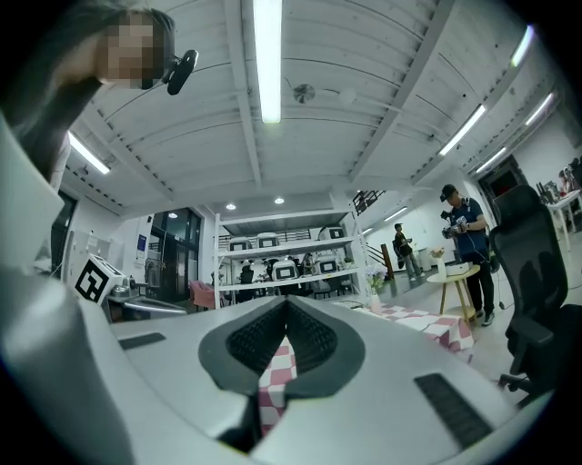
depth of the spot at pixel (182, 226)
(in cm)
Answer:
Looks like 521.4 cm.
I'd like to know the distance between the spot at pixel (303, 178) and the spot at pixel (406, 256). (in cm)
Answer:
approx 351.3 cm
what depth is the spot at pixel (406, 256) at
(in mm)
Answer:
The camera is 3144 mm from the spot at pixel (406, 256).
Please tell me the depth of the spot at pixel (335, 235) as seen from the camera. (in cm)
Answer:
186.6 cm, roughly.
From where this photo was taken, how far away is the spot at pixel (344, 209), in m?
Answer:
The depth is 1.911 m.
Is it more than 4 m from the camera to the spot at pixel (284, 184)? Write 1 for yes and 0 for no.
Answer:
0
